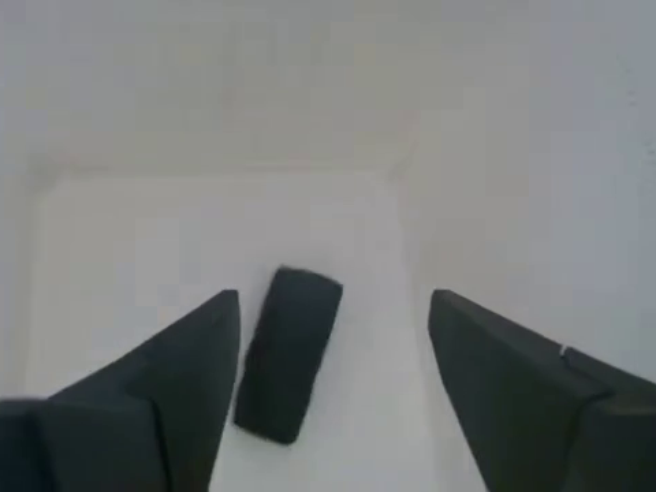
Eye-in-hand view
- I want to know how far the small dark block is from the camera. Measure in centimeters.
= 26.4
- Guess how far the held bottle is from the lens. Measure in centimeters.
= not in the image
